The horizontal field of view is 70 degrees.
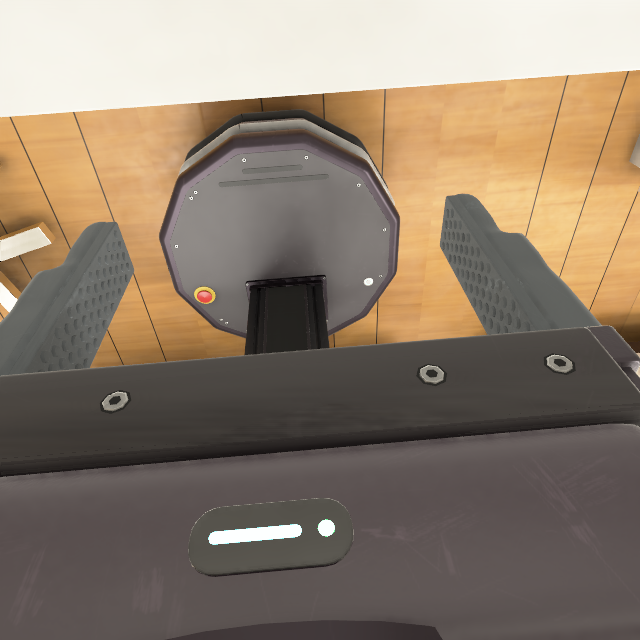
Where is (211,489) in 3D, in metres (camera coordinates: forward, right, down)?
(0.058, -0.014, 0.022)

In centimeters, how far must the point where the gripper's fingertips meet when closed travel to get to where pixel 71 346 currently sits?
7.7

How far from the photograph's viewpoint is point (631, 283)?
143.2 cm

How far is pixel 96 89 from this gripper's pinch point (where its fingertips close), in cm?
23.8

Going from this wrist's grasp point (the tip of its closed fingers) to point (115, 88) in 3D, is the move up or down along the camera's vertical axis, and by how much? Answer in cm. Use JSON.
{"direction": "up", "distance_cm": 12.6}

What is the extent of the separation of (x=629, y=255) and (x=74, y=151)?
60.81 inches

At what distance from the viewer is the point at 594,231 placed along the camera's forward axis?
4.277 ft

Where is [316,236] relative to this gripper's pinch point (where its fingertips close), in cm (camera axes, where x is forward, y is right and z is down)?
(80.1, 0.5, -14.6)

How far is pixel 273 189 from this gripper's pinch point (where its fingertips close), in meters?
0.768

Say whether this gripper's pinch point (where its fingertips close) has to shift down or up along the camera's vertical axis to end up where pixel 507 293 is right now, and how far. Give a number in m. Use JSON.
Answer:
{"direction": "down", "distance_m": 0.024}

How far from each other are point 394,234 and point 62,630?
38.10 inches

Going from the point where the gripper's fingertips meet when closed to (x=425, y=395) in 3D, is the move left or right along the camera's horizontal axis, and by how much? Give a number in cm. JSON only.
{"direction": "right", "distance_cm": 2.8}

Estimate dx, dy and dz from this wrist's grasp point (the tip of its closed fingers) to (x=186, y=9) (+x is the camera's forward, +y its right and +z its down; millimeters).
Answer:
(123, -71, -163)

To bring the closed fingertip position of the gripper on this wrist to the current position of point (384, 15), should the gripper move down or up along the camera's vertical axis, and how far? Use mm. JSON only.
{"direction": "up", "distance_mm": 165}

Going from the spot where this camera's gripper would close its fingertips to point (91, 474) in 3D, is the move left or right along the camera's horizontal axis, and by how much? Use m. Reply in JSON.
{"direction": "left", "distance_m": 0.019}

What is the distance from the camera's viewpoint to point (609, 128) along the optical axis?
44.12 inches

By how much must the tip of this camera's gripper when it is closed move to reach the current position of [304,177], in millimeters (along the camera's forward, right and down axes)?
(718, -18, -244)

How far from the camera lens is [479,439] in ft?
0.208

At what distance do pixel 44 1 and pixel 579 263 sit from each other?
1447 millimetres

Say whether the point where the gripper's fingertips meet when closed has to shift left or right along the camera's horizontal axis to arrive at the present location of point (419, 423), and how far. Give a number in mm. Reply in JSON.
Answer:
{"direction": "right", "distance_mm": 27}
